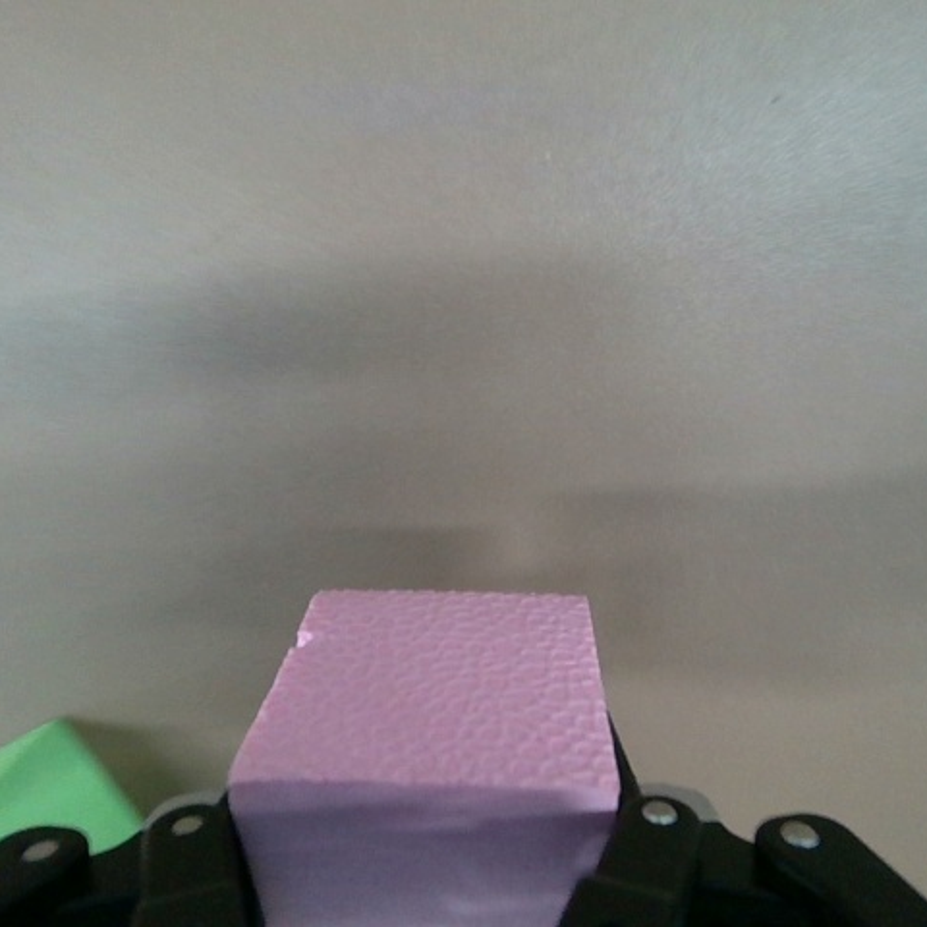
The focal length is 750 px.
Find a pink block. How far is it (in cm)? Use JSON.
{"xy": [423, 781], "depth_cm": 11.0}
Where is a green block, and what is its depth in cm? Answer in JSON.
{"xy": [41, 781], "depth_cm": 25.7}
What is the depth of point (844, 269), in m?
0.205
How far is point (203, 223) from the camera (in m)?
0.218
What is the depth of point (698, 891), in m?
0.102
